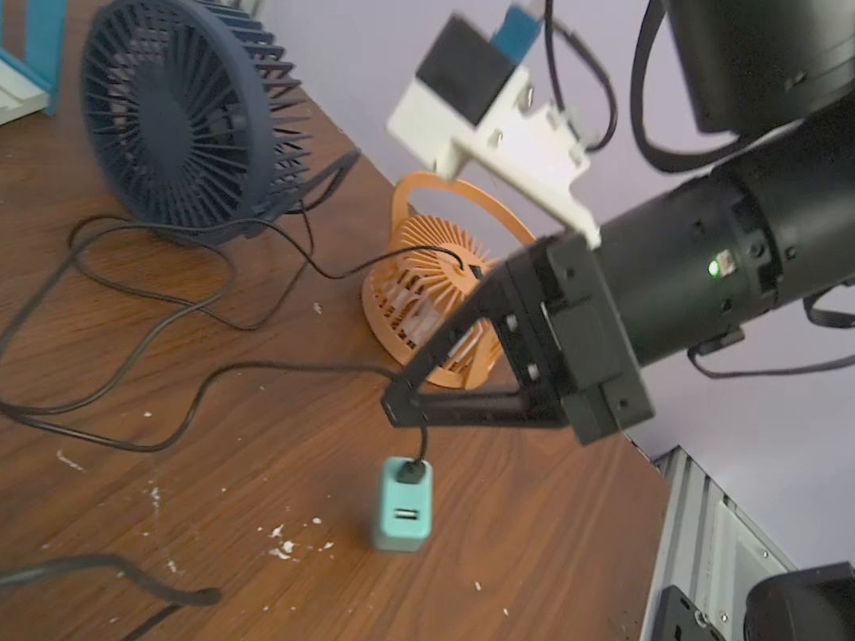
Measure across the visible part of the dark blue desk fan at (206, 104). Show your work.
Physical size ≈ 14.1 cm
Edges: (96, 157), (289, 65)
Size in pixels = √((289 - 96)² + (157 - 65)²) = 214 px
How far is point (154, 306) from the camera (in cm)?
33.3
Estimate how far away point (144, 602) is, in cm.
24.5
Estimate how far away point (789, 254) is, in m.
0.19
